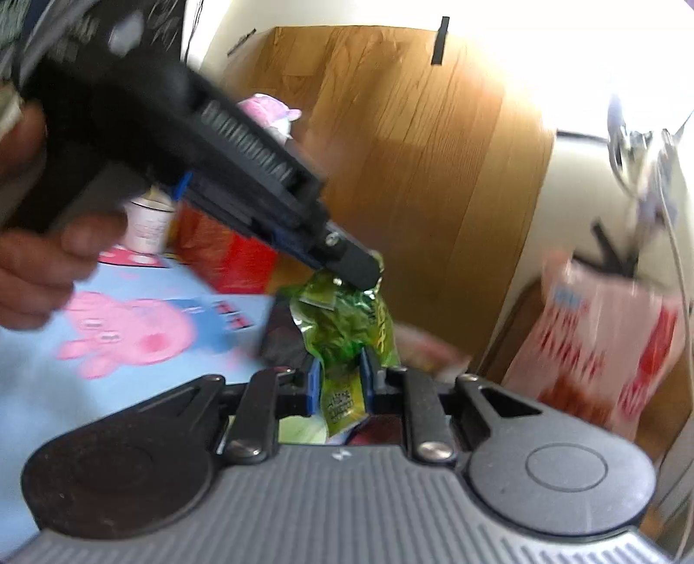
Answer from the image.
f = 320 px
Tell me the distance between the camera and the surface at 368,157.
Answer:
roughly 493 mm
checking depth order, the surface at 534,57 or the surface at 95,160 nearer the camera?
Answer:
the surface at 95,160
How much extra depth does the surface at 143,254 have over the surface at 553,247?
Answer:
roughly 118 mm
